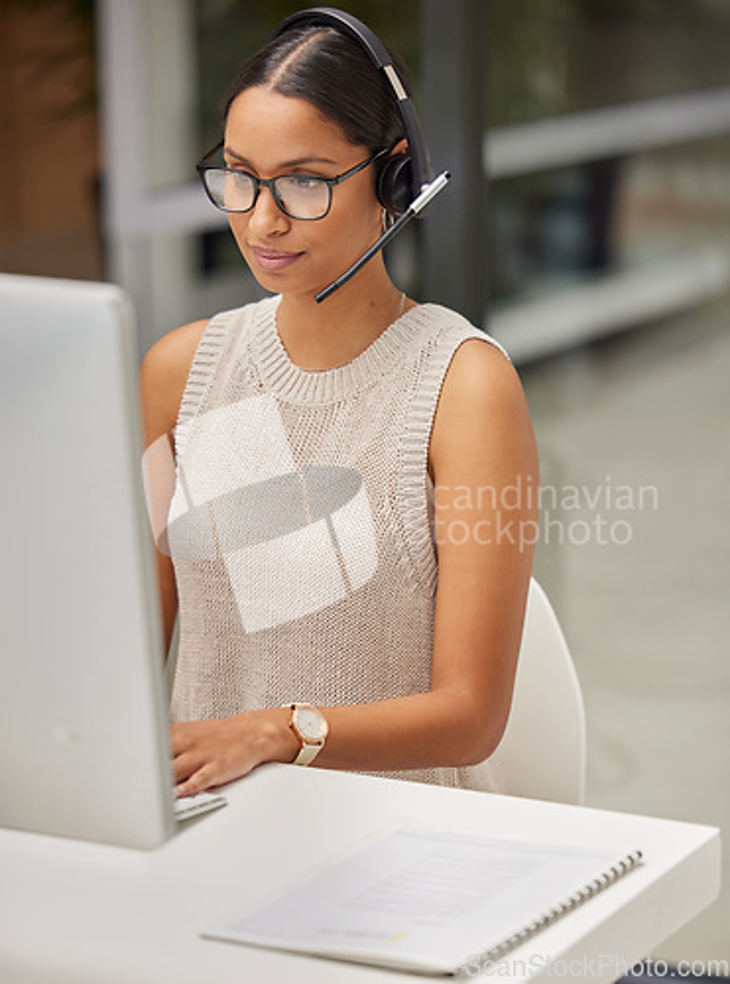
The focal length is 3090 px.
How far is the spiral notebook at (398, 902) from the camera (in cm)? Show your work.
Edges: (206, 937), (642, 858)
Physical size ~ 33.8 cm
Size in the image = sqrt((642 - 206)**2 + (937 - 858)**2) = 443 px
Depth = focal length * physical size / size in the image = 3090 * 33.8 / 443 = 235.8 cm
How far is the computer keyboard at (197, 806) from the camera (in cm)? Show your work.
Edges: (174, 811), (227, 801)
Physical size ~ 4.4 cm
Size in the image = sqrt((227 - 174)**2 + (811 - 801)**2) = 54 px
Depth = focal length * physical size / size in the image = 3090 * 4.4 / 54 = 251.8 cm
